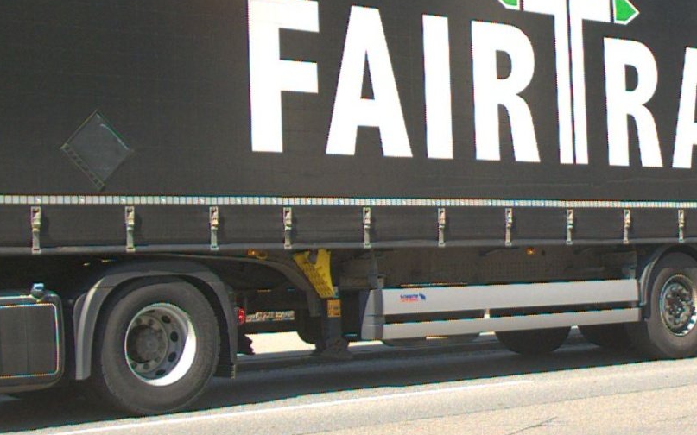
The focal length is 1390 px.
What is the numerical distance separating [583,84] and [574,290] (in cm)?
188

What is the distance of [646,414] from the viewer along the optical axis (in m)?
9.94

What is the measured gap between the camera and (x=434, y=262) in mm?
12679

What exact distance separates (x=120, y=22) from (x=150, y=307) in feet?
6.53

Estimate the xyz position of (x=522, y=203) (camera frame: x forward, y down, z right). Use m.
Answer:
(12.58, -0.12, 1.58)

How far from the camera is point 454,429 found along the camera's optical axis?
9.36 meters

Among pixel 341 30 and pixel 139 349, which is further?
pixel 341 30

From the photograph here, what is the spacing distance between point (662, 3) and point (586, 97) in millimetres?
1506

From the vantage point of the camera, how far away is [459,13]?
12.3 metres

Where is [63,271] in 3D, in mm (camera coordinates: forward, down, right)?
(10722, 383, -2133)

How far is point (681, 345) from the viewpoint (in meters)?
13.9

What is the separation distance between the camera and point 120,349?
1031 centimetres

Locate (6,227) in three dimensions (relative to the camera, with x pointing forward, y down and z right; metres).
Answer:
(9.78, 0.06, -2.33)

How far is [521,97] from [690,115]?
2357 mm

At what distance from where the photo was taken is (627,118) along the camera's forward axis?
44.2ft

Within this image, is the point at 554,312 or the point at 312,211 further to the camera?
the point at 554,312

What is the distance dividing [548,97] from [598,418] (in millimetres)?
3828

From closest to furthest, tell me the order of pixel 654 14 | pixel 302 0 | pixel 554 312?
pixel 302 0, pixel 654 14, pixel 554 312

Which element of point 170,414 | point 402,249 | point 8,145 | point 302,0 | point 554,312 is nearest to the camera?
point 8,145

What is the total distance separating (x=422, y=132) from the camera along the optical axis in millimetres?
11879

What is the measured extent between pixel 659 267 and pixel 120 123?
235 inches

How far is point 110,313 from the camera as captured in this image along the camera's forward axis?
10.3m

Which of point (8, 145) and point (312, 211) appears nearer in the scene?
point (8, 145)
